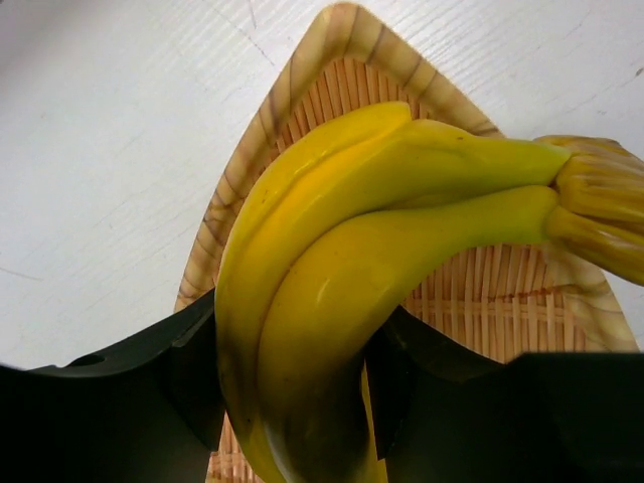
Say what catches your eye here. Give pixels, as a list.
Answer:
- tan woven fruit bowl [302,101]

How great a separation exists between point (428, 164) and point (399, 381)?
0.161 feet

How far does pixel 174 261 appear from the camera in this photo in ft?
0.689

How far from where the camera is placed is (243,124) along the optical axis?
0.187 m

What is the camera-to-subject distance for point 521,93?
0.159 metres

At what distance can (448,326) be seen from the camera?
0.179 meters

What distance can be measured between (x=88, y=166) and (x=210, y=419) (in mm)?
166

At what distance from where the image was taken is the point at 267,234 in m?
0.092

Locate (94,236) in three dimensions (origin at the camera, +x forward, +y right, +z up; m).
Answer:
(0.219, -0.123, 0.005)

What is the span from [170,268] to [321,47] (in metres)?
0.145

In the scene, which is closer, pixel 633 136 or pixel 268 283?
pixel 268 283

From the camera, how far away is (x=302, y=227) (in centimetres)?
9.1

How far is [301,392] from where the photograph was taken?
96 millimetres

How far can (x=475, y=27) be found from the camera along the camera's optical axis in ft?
0.520

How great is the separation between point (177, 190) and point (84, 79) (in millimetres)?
74

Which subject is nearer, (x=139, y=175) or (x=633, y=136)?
(x=633, y=136)

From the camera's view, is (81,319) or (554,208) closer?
(554,208)

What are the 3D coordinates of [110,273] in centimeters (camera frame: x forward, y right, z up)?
(22.1, -11.5, -1.6)
